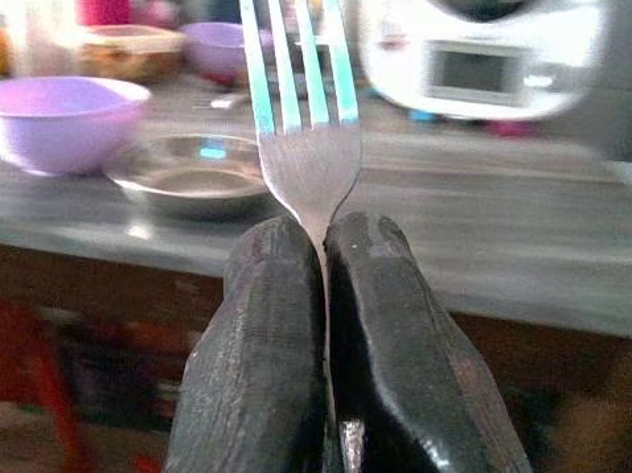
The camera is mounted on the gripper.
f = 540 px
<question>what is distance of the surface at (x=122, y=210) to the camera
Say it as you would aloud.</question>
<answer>forty centimetres</answer>
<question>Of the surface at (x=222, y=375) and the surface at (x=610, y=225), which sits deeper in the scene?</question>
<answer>the surface at (x=610, y=225)</answer>
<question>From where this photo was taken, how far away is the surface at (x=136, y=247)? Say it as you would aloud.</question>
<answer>thirty-five centimetres</answer>
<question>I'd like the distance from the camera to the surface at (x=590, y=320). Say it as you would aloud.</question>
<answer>thirty-four centimetres</answer>
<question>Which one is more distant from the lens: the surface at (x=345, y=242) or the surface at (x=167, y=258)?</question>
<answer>the surface at (x=167, y=258)</answer>
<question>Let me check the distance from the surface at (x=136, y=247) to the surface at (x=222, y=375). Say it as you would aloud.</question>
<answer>thirty-two centimetres</answer>
